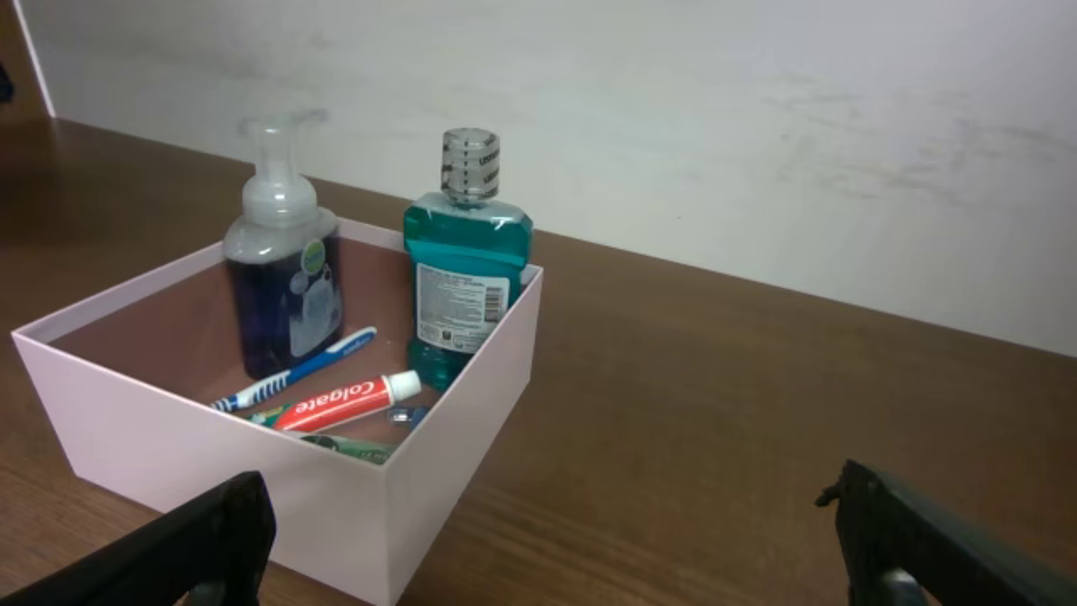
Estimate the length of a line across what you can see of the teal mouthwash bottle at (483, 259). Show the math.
Real span ≈ 7.0 cm
Endpoints: (413, 259), (527, 259)
Span in the image = 527 − 413 = 114 px
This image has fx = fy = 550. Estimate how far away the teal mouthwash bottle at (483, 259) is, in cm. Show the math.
Depth = focal length × real span / span in the image = 550 × 7.0 / 114 = 33.8 cm
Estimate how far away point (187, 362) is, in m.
0.34
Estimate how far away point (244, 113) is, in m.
0.73
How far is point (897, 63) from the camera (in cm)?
46.9
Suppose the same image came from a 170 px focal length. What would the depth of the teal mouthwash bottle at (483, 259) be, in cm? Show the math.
Depth = focal length × real span / span in the image = 170 × 7.0 / 114 = 10.4 cm
